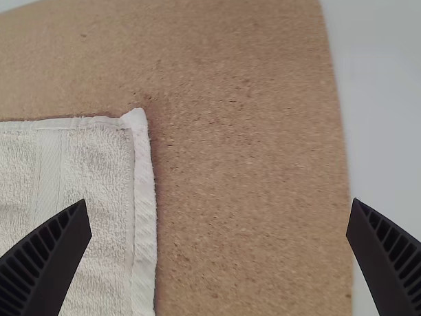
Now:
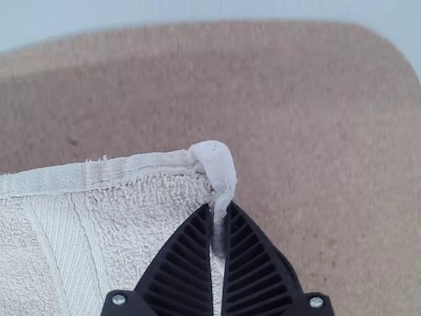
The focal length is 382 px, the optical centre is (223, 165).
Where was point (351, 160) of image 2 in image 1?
[260, 36]
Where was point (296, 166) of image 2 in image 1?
[221, 39]
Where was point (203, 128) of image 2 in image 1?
[164, 22]
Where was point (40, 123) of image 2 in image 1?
[64, 29]
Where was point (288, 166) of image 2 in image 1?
[216, 39]
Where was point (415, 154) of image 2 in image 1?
[312, 35]
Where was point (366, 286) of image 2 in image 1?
[276, 115]
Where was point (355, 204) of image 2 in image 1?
[264, 60]
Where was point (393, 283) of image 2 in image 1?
[301, 116]
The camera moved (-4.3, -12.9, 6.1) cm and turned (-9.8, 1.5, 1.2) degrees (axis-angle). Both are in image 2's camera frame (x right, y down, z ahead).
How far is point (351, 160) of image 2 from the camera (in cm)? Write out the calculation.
Same point in image 1: (260, 36)
Lens distortion: too large to triangulate
Depth ≈ 16.9 cm
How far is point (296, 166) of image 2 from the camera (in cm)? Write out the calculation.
Same point in image 1: (221, 39)
Lens distortion: too large to triangulate
Depth ≈ 17.0 cm
